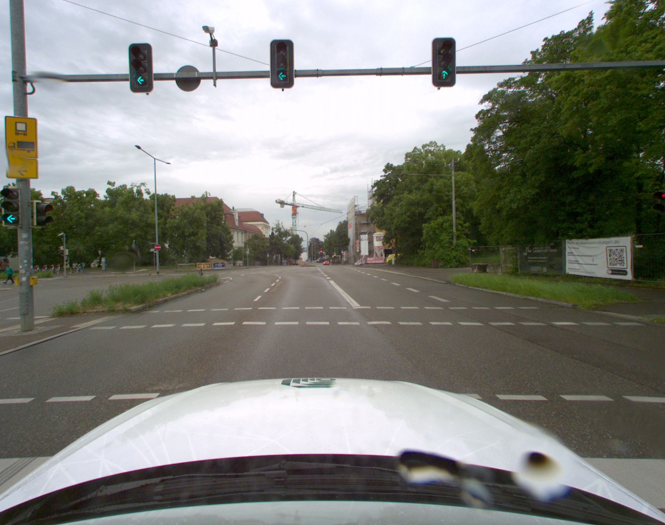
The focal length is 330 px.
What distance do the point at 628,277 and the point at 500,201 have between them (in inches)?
227

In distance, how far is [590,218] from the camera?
16.1 metres

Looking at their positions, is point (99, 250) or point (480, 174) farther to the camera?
point (99, 250)

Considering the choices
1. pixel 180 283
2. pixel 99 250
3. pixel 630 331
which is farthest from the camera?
pixel 99 250

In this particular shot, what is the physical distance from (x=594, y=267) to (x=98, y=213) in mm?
60440

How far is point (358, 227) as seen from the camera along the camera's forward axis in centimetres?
7594

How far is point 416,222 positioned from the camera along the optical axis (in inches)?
1554

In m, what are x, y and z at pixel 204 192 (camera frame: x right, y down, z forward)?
(-22.40, -12.07, 55.67)

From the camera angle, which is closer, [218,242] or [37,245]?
[37,245]

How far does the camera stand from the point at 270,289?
51.1 ft

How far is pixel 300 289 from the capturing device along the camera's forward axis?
49.7 feet

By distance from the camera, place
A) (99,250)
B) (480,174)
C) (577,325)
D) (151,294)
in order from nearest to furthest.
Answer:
(577,325) → (151,294) → (480,174) → (99,250)

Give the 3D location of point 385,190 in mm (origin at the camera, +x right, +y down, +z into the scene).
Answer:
(7477, -10282, 48685)

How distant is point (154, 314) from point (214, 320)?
246cm

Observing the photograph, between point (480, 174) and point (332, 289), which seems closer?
point (332, 289)

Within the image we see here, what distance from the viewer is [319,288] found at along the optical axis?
616 inches

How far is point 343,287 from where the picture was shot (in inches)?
608

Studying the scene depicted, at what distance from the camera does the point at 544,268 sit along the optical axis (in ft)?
63.5

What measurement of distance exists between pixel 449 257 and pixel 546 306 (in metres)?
24.4

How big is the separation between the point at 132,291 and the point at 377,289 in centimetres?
963

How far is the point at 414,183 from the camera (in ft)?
155

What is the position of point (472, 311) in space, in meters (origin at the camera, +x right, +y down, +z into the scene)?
(3.69, 1.29, 9.32)

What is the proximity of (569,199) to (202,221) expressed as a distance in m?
46.3
